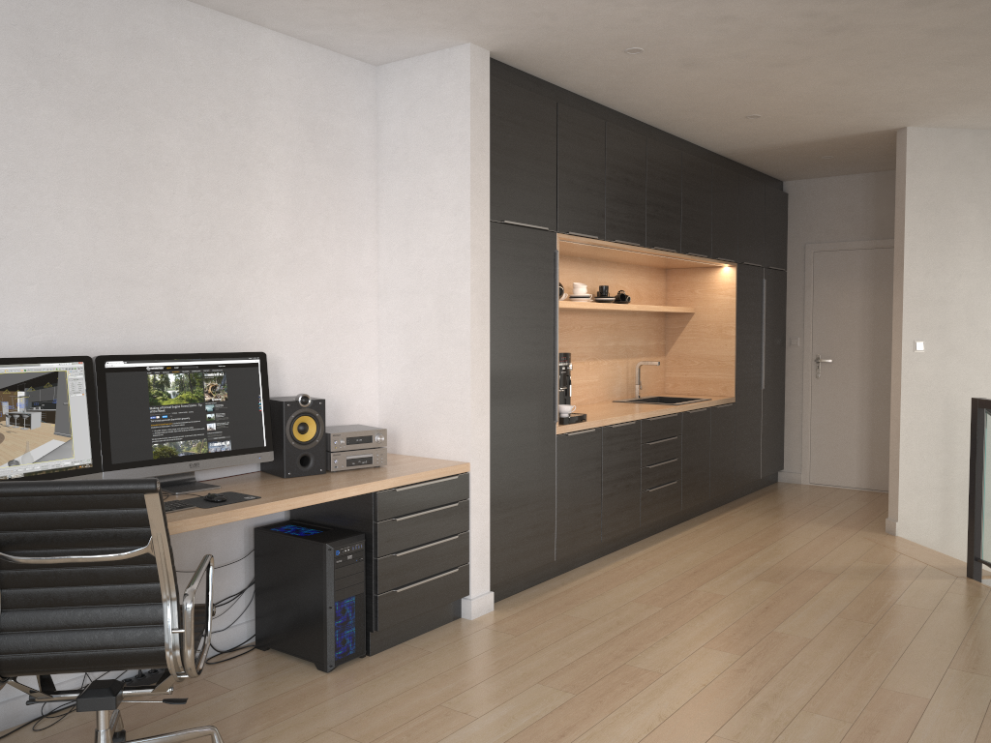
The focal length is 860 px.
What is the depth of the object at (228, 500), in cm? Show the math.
Endpoints: (186, 505), (252, 495)
Physical size ~ 24.3 cm
Apparent size = sqrt((252 - 186)**2 + (505 - 495)**2) = 67 px
Depth = focal length * physical size / apparent size = 860 * 24.3 / 67 = 311.9 cm
